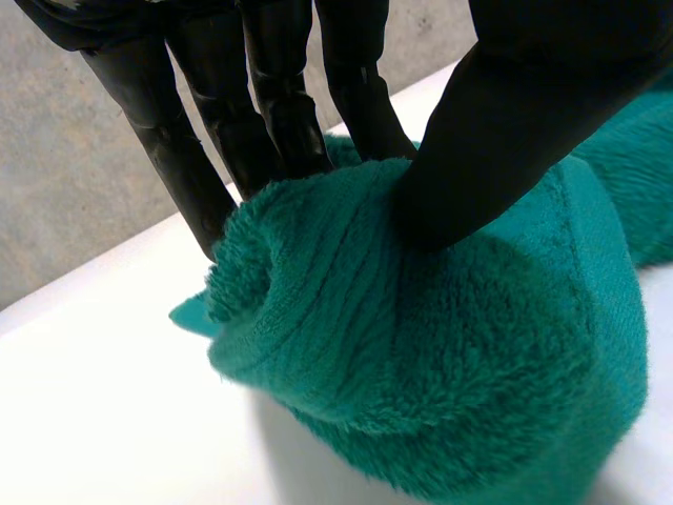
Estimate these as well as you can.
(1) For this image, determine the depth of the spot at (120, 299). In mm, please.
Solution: Approx. 373 mm
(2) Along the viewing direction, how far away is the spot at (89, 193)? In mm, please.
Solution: Approx. 572 mm
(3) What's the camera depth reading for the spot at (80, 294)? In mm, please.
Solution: Approx. 454 mm
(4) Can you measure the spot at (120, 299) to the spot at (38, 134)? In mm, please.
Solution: Approx. 317 mm
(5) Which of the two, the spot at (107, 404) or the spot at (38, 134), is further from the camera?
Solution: The spot at (38, 134)
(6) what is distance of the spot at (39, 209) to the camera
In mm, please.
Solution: Approx. 559 mm
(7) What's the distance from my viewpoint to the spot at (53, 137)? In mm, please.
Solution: Approx. 537 mm
